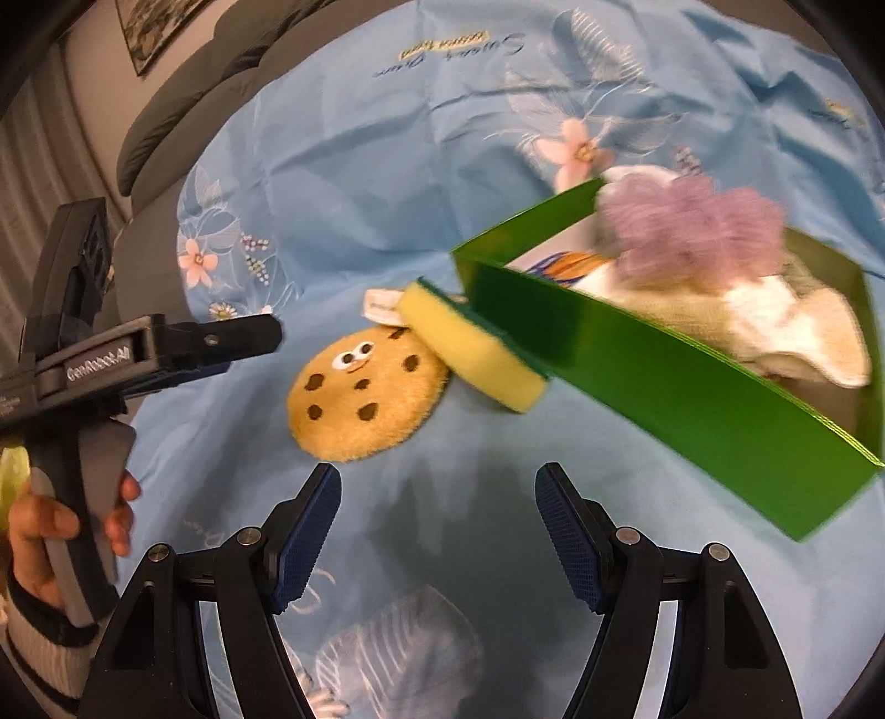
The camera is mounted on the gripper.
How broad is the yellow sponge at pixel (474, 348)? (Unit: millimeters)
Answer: Approximately 29 mm
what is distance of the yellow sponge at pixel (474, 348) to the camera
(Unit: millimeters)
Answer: Approximately 159 mm
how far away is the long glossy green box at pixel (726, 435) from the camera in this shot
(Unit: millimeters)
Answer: Approximately 106 mm
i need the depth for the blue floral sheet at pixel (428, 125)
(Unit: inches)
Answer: Approximately 11.0 in
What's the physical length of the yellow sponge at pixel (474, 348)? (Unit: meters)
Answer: Approximately 0.106 m
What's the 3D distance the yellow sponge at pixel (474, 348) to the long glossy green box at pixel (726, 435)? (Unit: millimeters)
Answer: Approximately 125 mm
